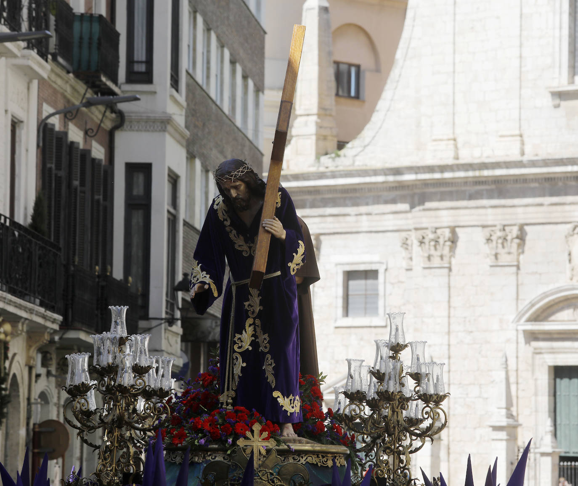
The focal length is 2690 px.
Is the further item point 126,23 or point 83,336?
point 126,23

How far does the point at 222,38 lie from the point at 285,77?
145ft

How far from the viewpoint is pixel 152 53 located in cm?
4696

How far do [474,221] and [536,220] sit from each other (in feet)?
6.31

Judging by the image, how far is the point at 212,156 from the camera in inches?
2221

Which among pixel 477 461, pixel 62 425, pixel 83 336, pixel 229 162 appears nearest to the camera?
pixel 229 162

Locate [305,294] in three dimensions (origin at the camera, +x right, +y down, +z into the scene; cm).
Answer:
(10, 32, 1641)

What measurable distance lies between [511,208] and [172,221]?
72.1 ft

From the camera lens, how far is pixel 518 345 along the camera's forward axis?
68874 millimetres

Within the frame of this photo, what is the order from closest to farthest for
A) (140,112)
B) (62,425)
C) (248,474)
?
(248,474), (62,425), (140,112)

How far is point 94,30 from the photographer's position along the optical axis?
137 ft

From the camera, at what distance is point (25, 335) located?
121 feet

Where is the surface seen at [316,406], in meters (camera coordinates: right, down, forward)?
(0.16, 0.94, 15.42)

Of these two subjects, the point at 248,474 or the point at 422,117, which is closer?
the point at 248,474

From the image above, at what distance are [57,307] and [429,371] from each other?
1989cm

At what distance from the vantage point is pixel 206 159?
55518 millimetres

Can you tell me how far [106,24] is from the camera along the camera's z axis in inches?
1660

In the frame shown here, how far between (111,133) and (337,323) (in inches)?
1035

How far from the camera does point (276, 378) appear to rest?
14.7 meters

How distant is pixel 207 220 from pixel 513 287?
178 feet

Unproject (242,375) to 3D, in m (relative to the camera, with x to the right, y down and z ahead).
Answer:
(-0.25, 0.73, 14.82)

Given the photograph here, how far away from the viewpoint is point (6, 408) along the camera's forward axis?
34.3 metres

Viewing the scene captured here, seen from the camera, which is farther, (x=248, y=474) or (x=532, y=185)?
(x=532, y=185)
